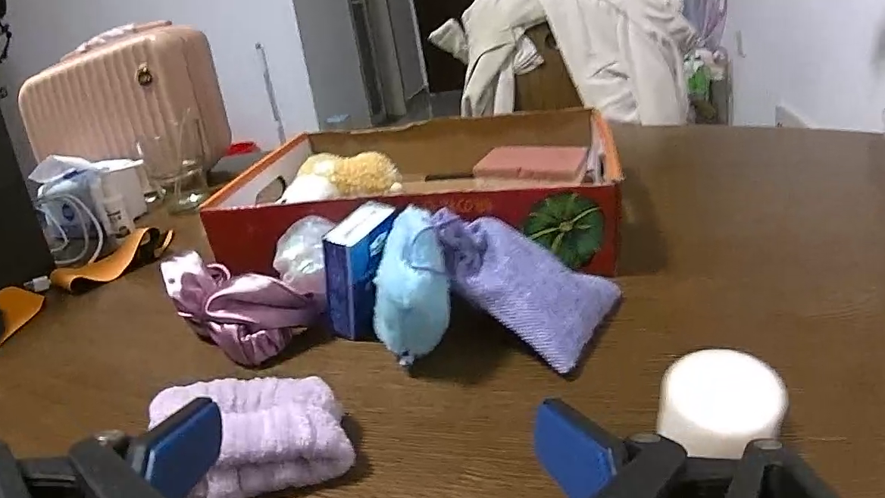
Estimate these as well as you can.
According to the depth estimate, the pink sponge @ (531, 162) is 52.1 centimeters from the camera.
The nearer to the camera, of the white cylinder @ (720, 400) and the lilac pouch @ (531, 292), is the white cylinder.
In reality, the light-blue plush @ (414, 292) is 4.0 centimeters wide.
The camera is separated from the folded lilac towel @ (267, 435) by 25.6 centimeters.
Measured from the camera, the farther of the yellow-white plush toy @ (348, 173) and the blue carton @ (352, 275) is the yellow-white plush toy.
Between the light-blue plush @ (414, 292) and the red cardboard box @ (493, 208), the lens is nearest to the light-blue plush.
